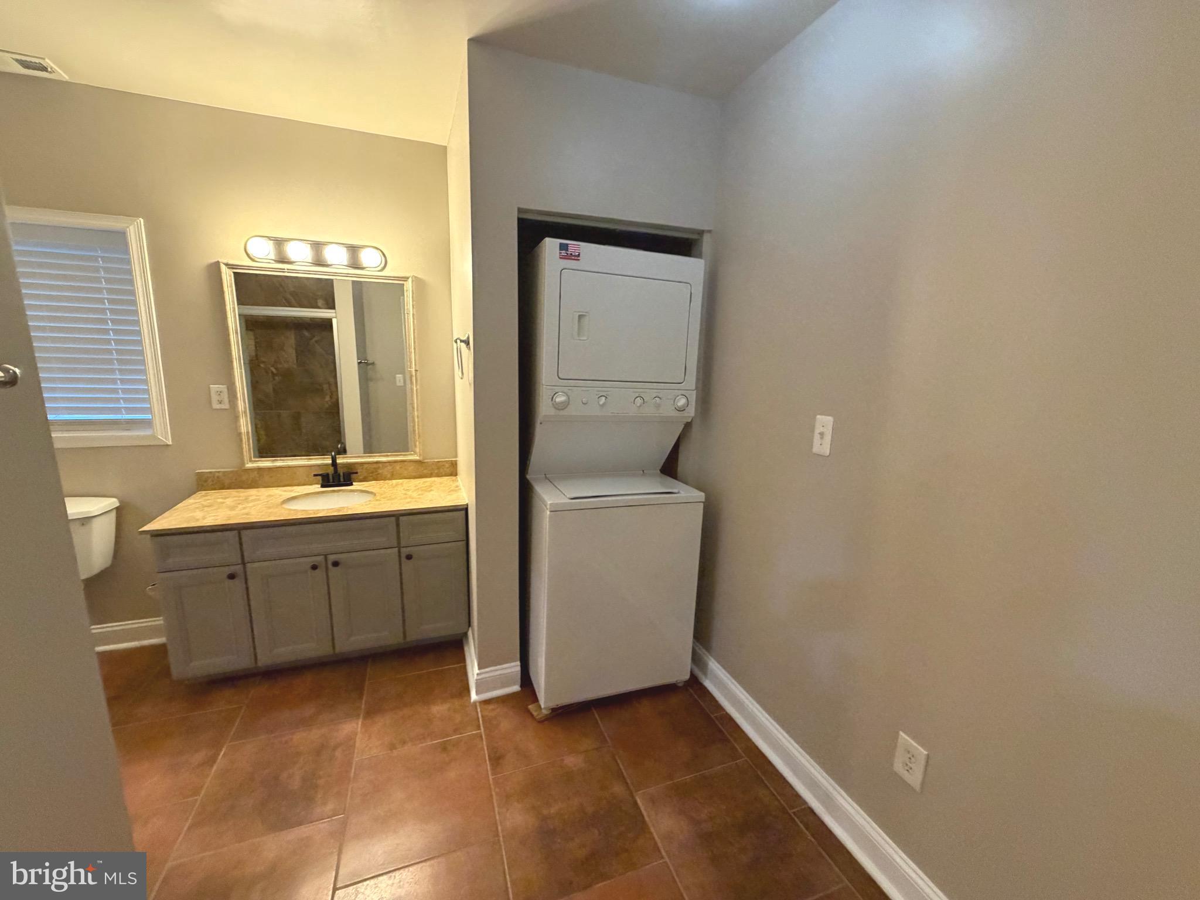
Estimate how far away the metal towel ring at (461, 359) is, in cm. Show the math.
Edge pixels: (461, 336), (463, 378)
True size ≈ 16.7 cm
Size in pixels = √((463 - 461)² + (378 - 336)²) = 42 px
Focal length ≈ 490 px
Distance = focal length × true size / size in pixels = 490 × 16.7 / 42 = 194.8 cm
